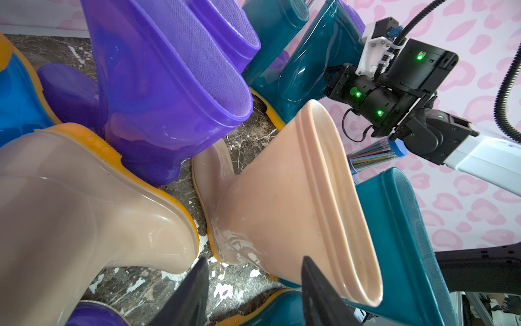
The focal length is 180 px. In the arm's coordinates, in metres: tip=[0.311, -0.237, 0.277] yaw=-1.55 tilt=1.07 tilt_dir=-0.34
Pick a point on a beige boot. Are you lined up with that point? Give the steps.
Beige boot: pixel (283, 212)
Going straight down, the gripper lands at: (173, 267)
Gap right in the image ≈ 0.064 m
Gap up in the image ≈ 0.045 m
Image right, in the arm's axes = (cos(yaw), sin(yaw)) = (cos(-1.55), sin(-1.55)) = (0.021, -1.000)
Image up, in the arm's axes = (-sin(yaw), cos(yaw)) = (1.000, 0.021)
Move = gap right × image right + gap up × image up = 0.064 × (0.021, -1.000) + 0.045 × (1.000, 0.021) = (0.046, -0.063) m
Target = tip + move = (0.311, -0.237) + (0.046, -0.063) = (0.357, -0.300) m
Distance to move = √(0.046² + (-0.063)²) = 0.078 m
Lined up (within 0.02 m)? 0.078 ≥ 0.02, so no
